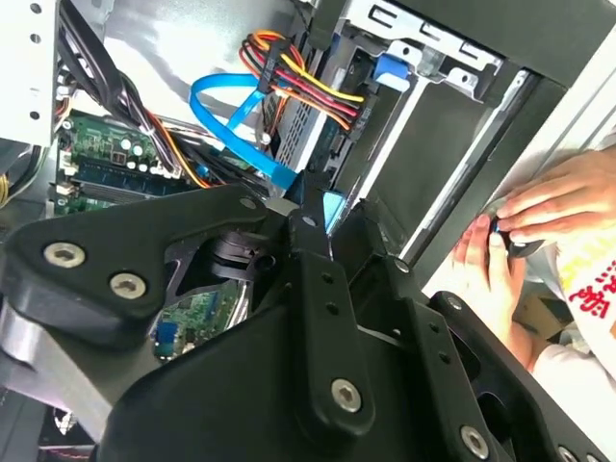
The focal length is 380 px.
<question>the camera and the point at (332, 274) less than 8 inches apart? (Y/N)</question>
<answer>Y</answer>
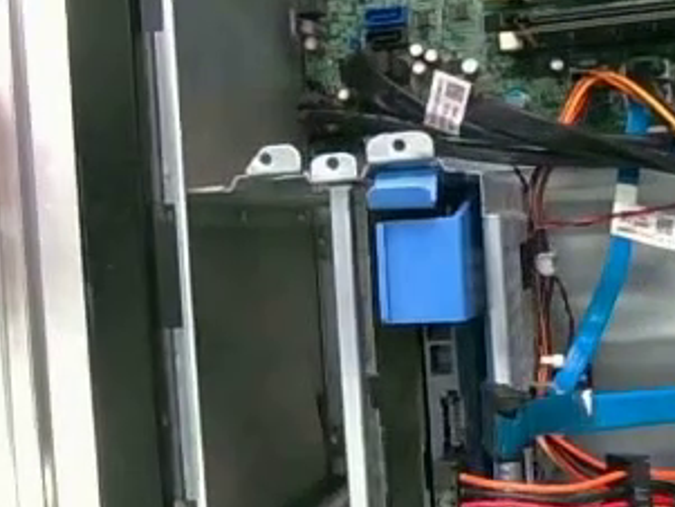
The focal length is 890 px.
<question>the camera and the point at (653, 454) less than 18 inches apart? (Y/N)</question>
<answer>Y</answer>
